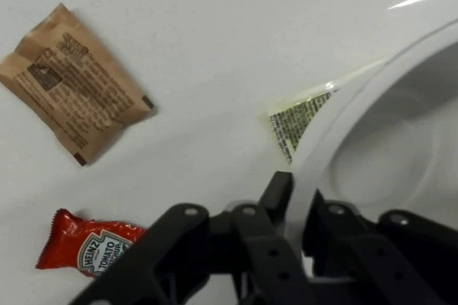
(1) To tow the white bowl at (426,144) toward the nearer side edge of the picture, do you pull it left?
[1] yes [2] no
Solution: 2
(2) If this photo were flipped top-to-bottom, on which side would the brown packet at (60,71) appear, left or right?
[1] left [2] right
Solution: 1
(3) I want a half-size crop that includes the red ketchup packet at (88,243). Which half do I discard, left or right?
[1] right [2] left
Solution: 1
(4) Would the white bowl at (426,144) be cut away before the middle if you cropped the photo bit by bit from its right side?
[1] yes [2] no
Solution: 1
